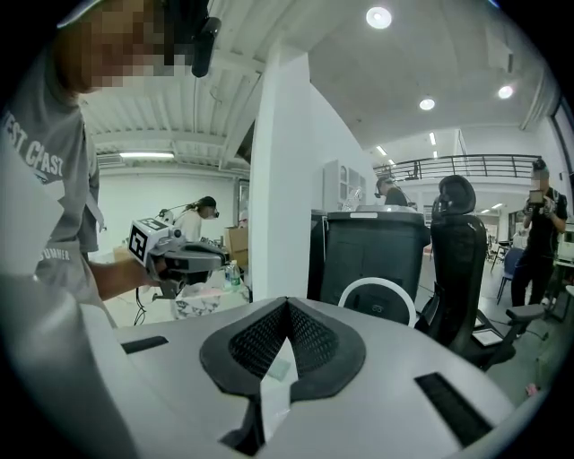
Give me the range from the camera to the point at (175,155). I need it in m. 2.202m
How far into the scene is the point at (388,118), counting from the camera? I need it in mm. 3129mm
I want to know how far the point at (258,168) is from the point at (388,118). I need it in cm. 546.1cm
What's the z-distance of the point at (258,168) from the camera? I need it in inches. 24.4in
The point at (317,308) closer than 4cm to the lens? Nope
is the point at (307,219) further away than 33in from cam Nope
